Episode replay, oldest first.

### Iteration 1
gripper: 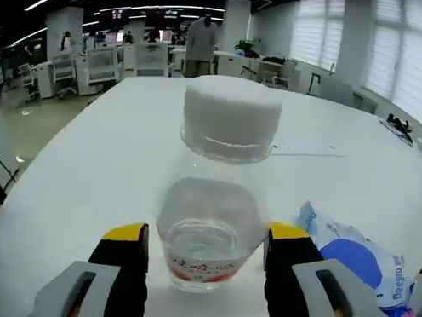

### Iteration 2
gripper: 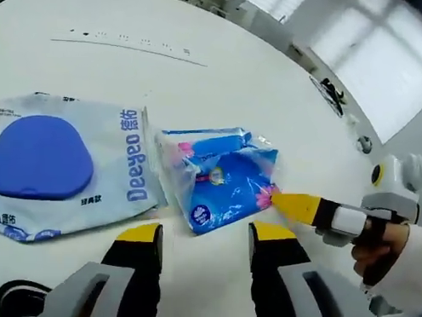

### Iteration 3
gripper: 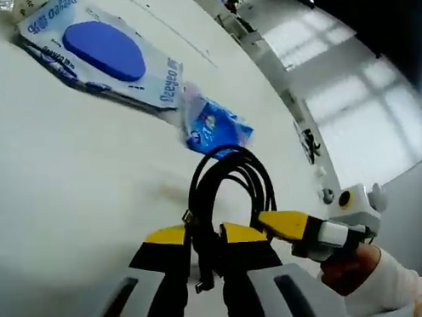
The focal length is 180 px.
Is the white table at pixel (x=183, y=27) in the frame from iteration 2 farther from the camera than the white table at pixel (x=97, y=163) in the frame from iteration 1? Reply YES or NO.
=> YES.
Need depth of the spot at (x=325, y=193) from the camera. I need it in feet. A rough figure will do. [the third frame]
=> 4 feet.
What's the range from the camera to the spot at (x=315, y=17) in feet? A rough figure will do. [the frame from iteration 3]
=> 9 feet.
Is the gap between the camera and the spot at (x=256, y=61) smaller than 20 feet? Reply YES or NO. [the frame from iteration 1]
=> YES.
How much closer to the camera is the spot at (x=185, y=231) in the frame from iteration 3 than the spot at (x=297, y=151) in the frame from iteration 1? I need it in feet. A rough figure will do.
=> 1 foot.
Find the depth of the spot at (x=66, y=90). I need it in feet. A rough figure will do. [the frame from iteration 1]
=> 8 feet.
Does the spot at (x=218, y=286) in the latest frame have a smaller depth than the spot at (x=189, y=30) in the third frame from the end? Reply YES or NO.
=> YES.
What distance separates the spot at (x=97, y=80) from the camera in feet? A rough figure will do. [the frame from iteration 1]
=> 7 feet.
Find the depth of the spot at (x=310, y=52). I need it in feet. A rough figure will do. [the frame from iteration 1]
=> 10 feet.
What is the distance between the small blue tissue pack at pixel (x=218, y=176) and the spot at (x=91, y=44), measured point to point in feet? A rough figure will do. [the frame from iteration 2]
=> 1 foot.
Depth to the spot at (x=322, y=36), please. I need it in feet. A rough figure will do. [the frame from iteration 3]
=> 8 feet.
